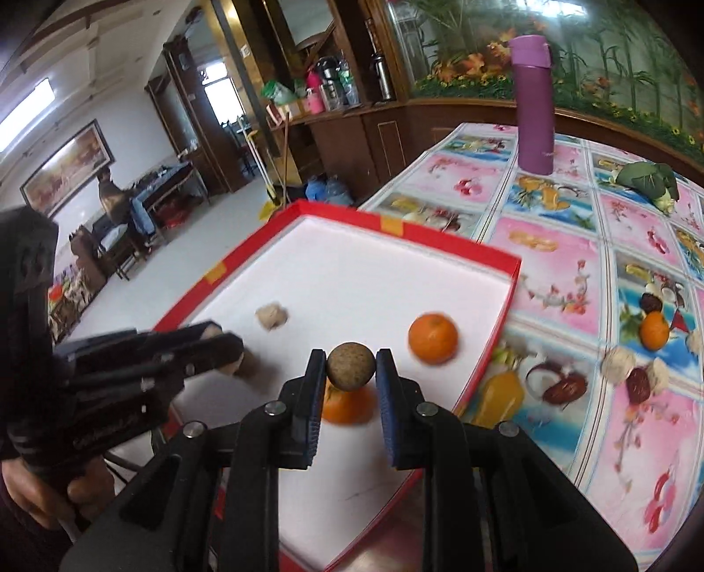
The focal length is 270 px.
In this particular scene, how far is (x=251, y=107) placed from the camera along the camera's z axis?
1.709 m

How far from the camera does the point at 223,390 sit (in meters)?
0.190

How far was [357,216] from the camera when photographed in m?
0.275

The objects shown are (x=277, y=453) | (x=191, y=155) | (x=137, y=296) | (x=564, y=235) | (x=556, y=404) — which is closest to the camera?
(x=277, y=453)

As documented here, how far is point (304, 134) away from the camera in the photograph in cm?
184.4

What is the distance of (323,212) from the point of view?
30.6 centimetres

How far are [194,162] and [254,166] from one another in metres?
0.941

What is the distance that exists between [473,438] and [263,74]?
7.199ft

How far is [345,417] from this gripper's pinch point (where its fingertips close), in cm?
3.6

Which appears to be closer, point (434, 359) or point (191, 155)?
point (434, 359)

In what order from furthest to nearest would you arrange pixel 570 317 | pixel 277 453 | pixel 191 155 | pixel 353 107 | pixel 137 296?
pixel 191 155
pixel 137 296
pixel 353 107
pixel 570 317
pixel 277 453

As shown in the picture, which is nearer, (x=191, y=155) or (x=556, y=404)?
(x=556, y=404)

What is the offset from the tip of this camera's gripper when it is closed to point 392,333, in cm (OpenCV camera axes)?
(3.1, -0.5, 6.5)

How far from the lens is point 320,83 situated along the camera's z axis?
55.30 inches

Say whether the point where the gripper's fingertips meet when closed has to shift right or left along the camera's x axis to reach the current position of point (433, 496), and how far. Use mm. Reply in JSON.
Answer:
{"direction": "right", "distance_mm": 18}

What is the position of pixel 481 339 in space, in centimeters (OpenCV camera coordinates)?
(9.3, 3.5, 17.2)

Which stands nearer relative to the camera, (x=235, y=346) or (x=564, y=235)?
(x=235, y=346)

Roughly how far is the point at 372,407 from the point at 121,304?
10.476 feet

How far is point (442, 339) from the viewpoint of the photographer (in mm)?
153

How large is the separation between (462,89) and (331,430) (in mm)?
1422

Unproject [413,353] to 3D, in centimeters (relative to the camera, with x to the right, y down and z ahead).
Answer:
(4.1, 4.0, 16.5)

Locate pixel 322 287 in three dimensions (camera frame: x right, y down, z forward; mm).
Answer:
(-24, -3, 242)

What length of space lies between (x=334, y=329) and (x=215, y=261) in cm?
215.7

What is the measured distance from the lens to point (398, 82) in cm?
108.5

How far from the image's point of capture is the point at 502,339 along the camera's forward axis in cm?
17.1

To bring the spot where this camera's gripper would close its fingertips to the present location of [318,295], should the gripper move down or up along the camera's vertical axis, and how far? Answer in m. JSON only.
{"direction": "up", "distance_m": 0.032}

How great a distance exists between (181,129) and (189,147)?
1.856 ft
